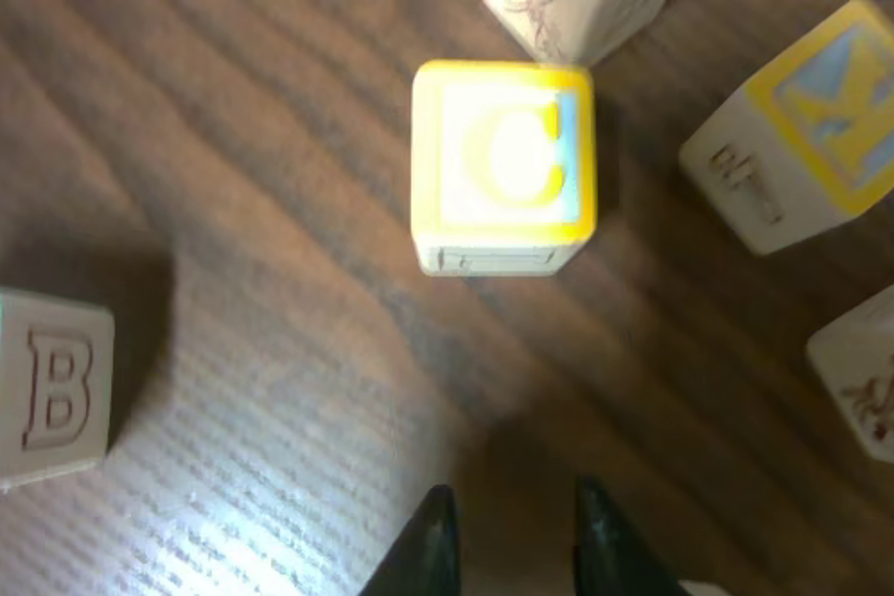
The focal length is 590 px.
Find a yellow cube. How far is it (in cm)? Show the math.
Pixel: (501, 113)
Edges: (411, 168), (595, 168)
Span in the image = 595 − 411 = 184 px
Real span ≈ 3.0 cm
Depth = focal length × real span / span in the image = 590 × 3.0 / 184 = 9.6 cm
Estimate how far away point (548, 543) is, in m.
0.117
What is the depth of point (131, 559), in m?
0.111
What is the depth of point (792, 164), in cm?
10.0
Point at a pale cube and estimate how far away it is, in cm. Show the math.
Pixel: (846, 113)
Edges: (764, 69), (876, 202)
Span in the image = √((876 − 764)² + (202 − 69)²) = 174 px
Real span ≈ 3.0 cm
Depth = focal length × real span / span in the image = 590 × 3.0 / 174 = 10.2 cm
